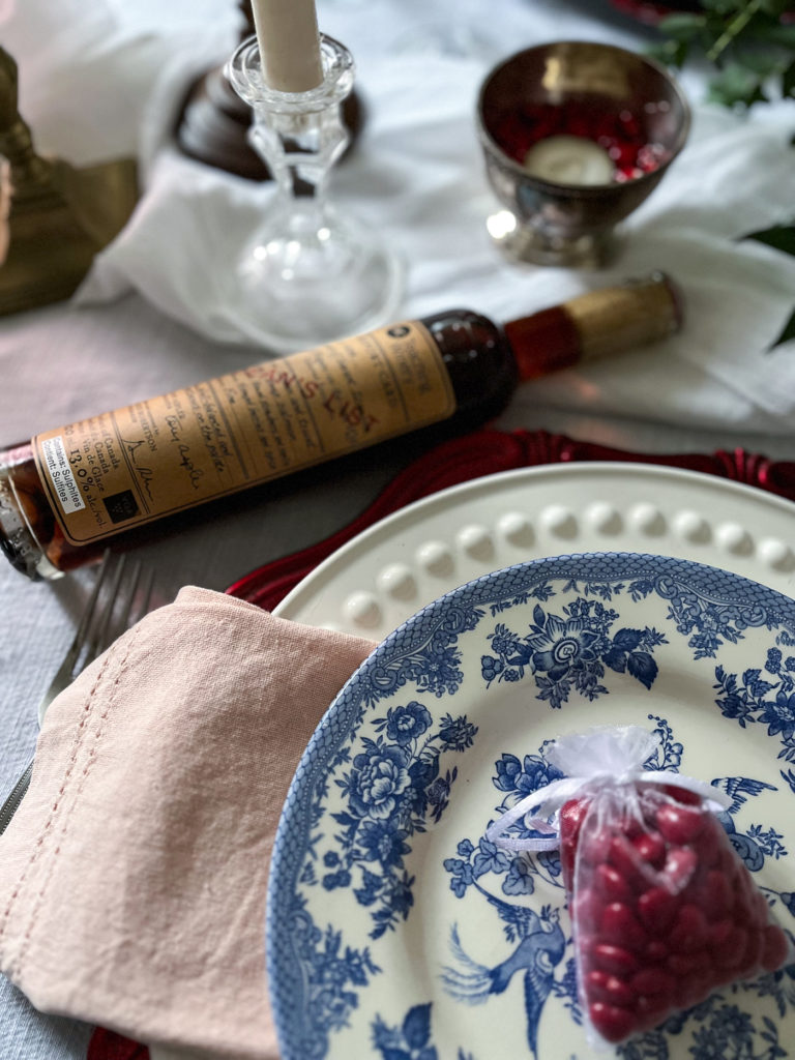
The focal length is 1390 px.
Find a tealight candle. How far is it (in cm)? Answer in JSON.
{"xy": [569, 162], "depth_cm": 54.1}
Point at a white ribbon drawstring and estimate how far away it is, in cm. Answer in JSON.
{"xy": [591, 783], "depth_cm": 40.8}
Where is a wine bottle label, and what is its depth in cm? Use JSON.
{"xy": [239, 430], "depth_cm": 47.4}
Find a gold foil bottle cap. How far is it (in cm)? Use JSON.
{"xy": [625, 315], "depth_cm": 51.3}
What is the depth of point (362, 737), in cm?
41.5
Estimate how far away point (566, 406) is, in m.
0.532
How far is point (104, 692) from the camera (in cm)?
43.1
